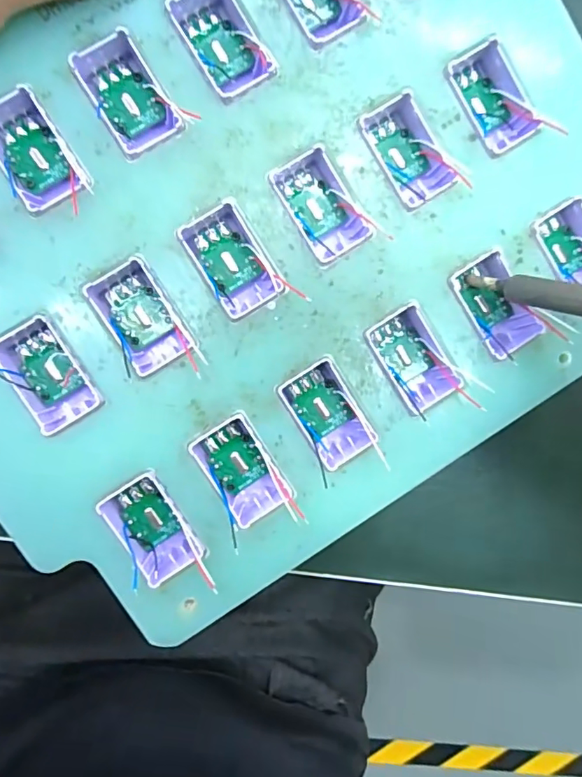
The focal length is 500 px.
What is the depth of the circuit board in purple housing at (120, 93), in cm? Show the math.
Edge pixels: (93, 45), (158, 144)
Actual size: about 3.5 cm
Size in the image = sqrt((158 - 93)^2 + (144 - 45)^2) = 118 px
Depth = focal length * actual size / size in the image = 500 * 3.5 / 118 = 14.8 cm
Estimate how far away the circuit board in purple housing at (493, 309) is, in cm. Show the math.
Edge pixels: (470, 262), (522, 347)
Actual size: about 3.3 cm
Size in the image = sqrt((522 - 470)^2 + (347 - 262)^2) = 100 px
Depth = focal length * actual size / size in the image = 500 * 3.3 / 100 = 16.5 cm
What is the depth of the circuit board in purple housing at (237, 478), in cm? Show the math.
Edge pixels: (229, 418), (297, 521)
Actual size: about 3.9 cm
Size in the image = sqrt((297 - 229)^2 + (521 - 418)^2) = 123 px
Depth = focal length * actual size / size in the image = 500 * 3.9 / 123 = 15.9 cm
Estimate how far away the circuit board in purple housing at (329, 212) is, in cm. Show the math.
Edge pixels: (292, 160), (350, 250)
Actual size: about 3.3 cm
Size in the image = sqrt((350 - 292)^2 + (250 - 160)^2) = 107 px
Depth = focal length * actual size / size in the image = 500 * 3.3 / 107 = 15.4 cm
